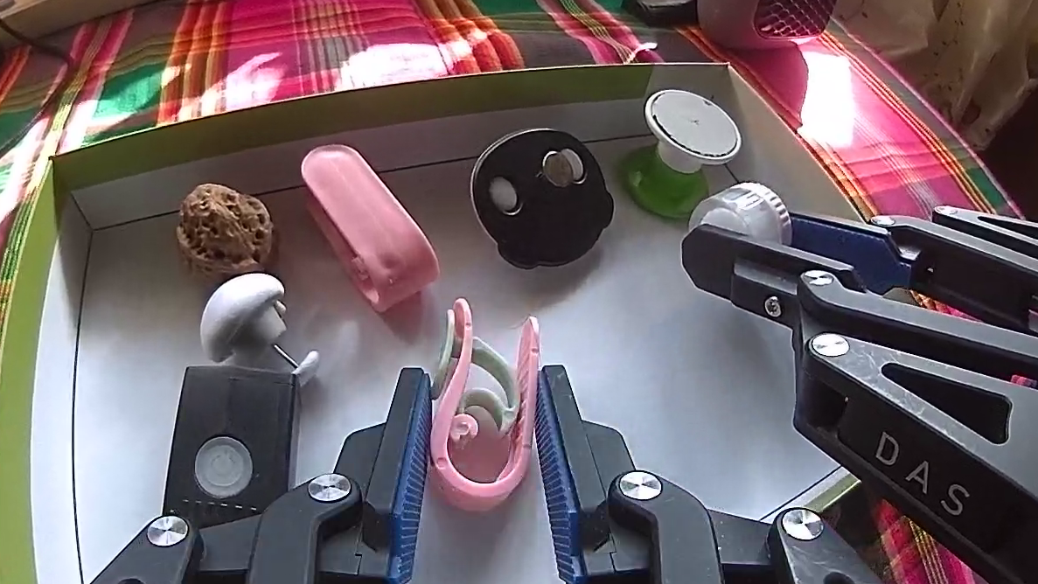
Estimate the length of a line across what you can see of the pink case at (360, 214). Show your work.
Physical size ≈ 5.0 cm
Edge pixels: (318, 147), (414, 299)
Size in pixels = √((414 - 318)² + (299 - 147)²) = 180 px
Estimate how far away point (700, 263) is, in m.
0.140
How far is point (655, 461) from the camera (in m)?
0.126
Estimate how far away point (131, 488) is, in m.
0.104
